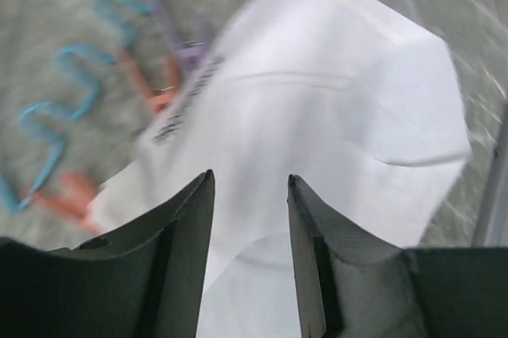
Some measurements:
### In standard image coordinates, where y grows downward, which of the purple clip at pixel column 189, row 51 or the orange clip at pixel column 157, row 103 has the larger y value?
The orange clip.

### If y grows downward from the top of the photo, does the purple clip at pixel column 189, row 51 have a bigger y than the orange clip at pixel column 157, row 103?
No.

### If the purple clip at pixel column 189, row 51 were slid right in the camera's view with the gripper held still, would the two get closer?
Yes.

